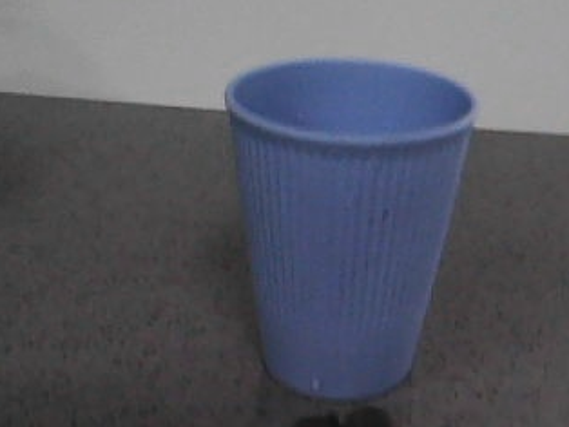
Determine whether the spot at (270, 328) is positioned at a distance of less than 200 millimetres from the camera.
no

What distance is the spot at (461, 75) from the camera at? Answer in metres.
Roughly 0.54 metres.

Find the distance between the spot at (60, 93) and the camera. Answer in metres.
Depth: 0.58 metres.

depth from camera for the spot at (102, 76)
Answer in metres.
Around 0.58 metres.

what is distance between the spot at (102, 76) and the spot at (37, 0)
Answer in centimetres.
I'd say 6 centimetres.

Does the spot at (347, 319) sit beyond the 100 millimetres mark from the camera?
yes

